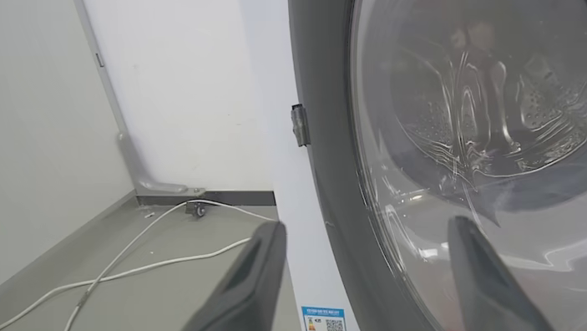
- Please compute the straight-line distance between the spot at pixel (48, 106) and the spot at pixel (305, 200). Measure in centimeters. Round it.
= 83
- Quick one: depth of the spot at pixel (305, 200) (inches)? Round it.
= 21
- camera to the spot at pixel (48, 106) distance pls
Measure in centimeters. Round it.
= 111
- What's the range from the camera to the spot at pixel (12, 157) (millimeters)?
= 1024
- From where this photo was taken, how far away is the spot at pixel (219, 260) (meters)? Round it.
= 1.07
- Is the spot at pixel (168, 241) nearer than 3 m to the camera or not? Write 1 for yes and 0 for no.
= 1
